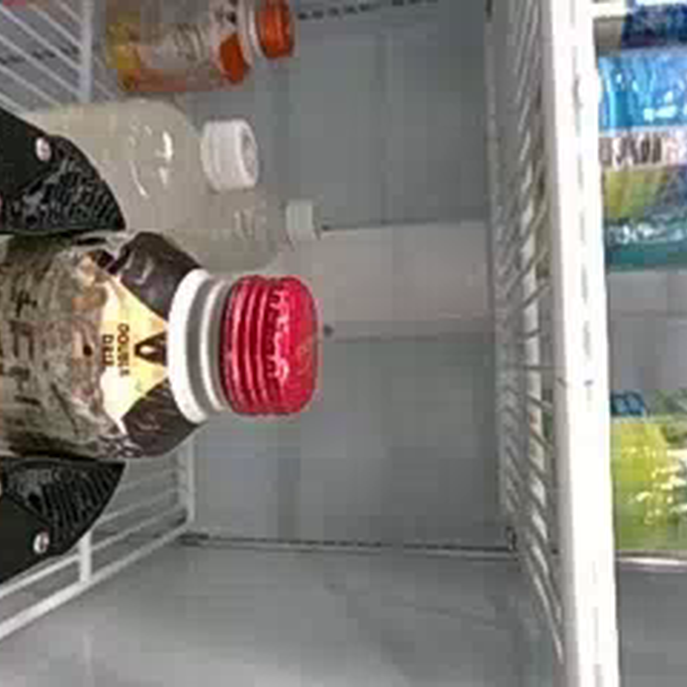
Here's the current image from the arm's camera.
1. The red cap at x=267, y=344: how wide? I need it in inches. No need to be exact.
1 in
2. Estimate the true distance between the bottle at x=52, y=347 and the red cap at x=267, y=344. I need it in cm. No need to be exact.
5 cm
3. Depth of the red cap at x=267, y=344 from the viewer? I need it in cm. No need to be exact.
16 cm
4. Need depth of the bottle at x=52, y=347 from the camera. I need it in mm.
157 mm
